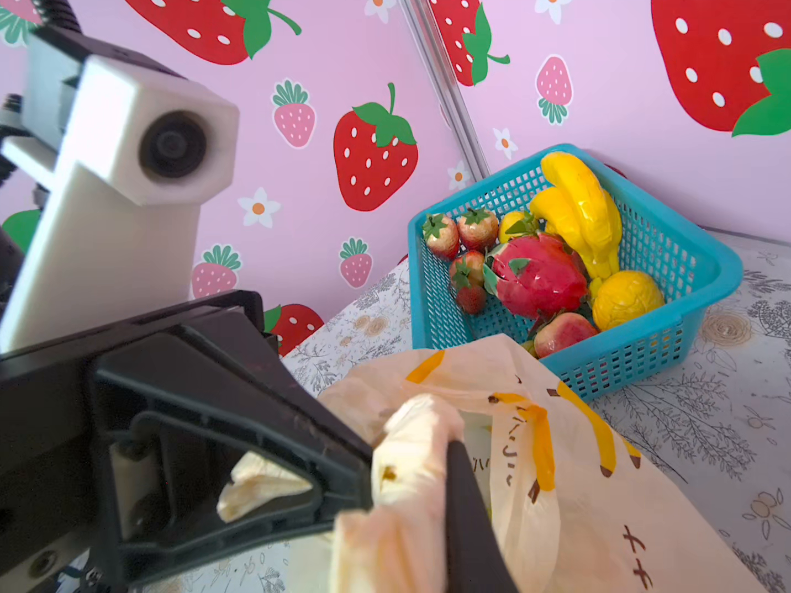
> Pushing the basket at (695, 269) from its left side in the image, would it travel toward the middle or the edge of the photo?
the edge
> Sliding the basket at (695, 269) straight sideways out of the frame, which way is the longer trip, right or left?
left
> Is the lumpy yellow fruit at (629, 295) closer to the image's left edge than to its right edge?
no
